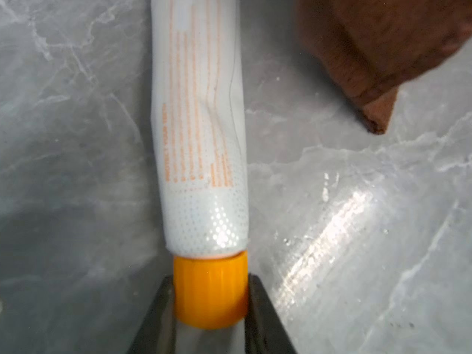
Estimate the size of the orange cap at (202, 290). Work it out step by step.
Actual span: about 2.6 cm
Endpoints: (174, 292), (248, 289)
Span in the image = sqrt((248 - 174)^2 + (292 - 289)^2) = 74 px
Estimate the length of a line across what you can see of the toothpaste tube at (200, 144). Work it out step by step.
Actual span: about 3.9 cm
Endpoints: (154, 146), (245, 143)
Span in the image = sqrt((245 - 154)^2 + (146 - 143)^2) = 91 px
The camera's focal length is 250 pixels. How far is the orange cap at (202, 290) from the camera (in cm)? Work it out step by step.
Distance from the camera = focal length * actual span / span in the image = 250 * 2.6 / 74 = 8.8 cm
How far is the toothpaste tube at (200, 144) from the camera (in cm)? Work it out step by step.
Distance from the camera = focal length * actual span / span in the image = 250 * 3.9 / 91 = 10.7 cm
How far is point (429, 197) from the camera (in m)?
0.12
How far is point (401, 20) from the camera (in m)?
0.07
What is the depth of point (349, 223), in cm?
11.1
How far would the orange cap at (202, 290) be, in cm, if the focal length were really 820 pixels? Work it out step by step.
Distance from the camera = focal length * actual span / span in the image = 820 * 2.6 / 74 = 28.8 cm
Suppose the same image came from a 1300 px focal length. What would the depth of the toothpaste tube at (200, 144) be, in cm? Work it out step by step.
Distance from the camera = focal length * actual span / span in the image = 1300 * 3.9 / 91 = 55.7 cm
